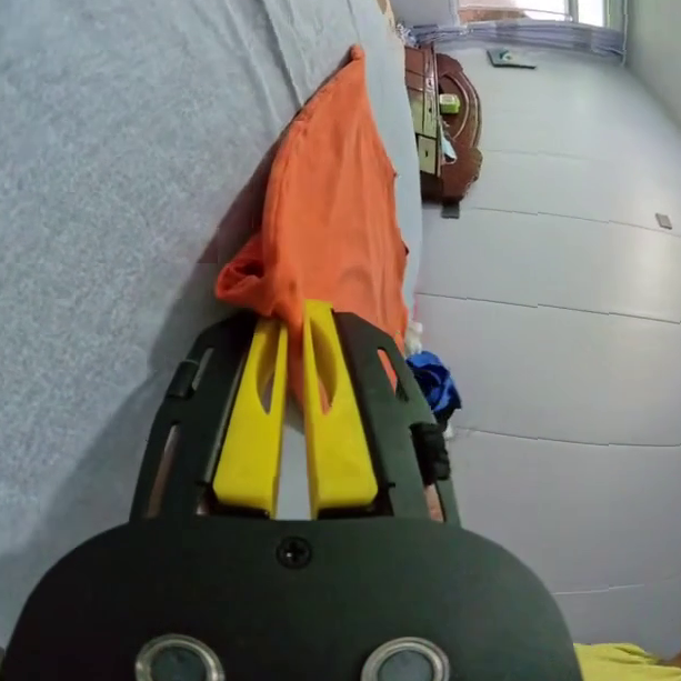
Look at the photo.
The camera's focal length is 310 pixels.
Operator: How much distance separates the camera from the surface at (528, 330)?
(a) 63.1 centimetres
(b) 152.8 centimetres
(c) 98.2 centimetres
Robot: (b) 152.8 centimetres
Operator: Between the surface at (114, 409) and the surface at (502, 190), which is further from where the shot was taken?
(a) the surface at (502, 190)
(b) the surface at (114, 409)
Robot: (a) the surface at (502, 190)
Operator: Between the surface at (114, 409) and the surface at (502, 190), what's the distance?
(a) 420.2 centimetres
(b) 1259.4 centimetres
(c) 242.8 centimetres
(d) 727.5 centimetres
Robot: (c) 242.8 centimetres
